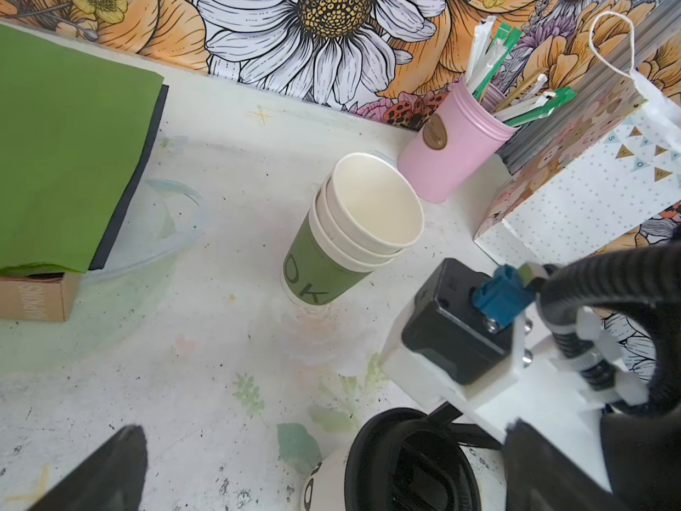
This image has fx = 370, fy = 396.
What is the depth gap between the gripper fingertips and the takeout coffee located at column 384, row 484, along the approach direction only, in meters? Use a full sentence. Counting only the direction the gripper points, the takeout coffee located at column 384, row 484 is ahead of the jaw tips by 0.062 m.
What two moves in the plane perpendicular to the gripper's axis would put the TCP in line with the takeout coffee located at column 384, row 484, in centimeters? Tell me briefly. Go 3.2 cm right and 11.5 cm down.
